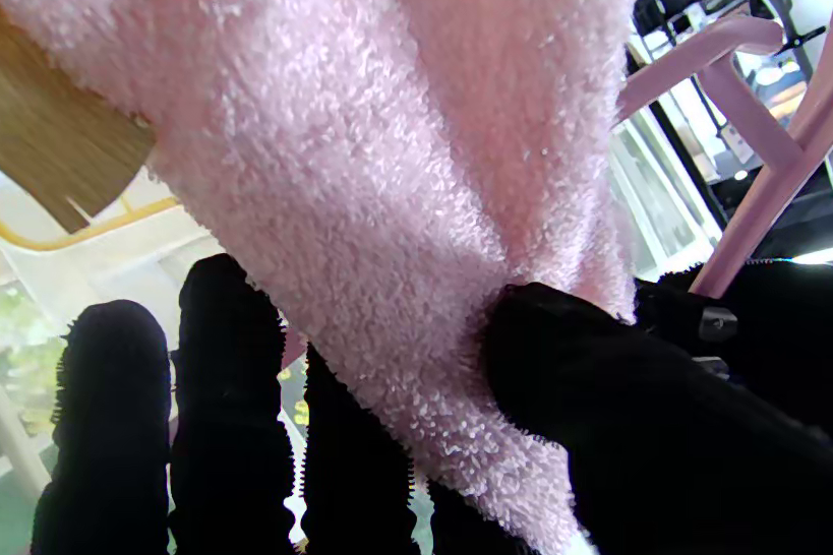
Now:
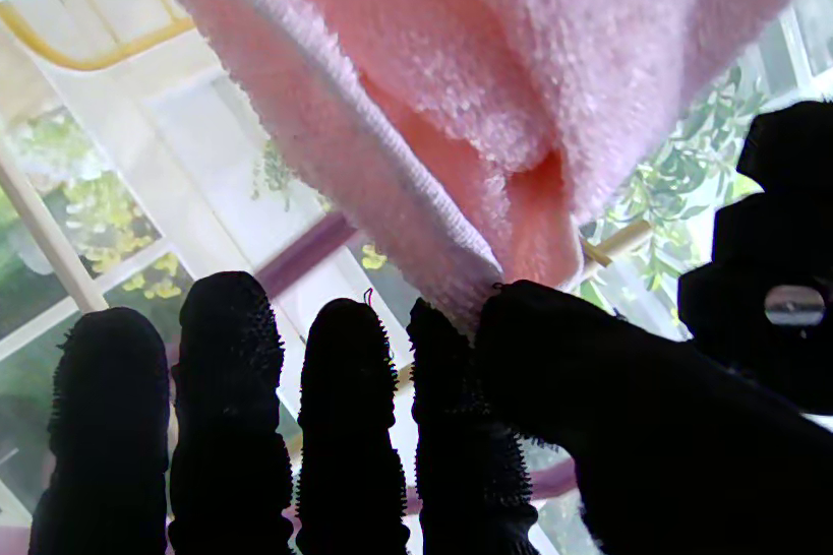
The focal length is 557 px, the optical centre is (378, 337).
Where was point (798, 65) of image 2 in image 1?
[654, 250]
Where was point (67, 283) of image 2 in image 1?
[3, 441]
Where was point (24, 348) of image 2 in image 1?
out of view
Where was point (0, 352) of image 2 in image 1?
out of view
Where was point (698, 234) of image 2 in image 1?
hidden
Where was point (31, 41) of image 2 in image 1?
out of view
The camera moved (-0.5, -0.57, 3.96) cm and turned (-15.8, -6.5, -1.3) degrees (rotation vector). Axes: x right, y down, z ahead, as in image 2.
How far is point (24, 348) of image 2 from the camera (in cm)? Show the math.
In image 1: out of view, so can't triangulate
Depth by eye: about 43.3 cm
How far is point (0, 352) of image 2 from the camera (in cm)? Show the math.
In image 1: out of view, so can't triangulate
Depth by eye: about 42.9 cm
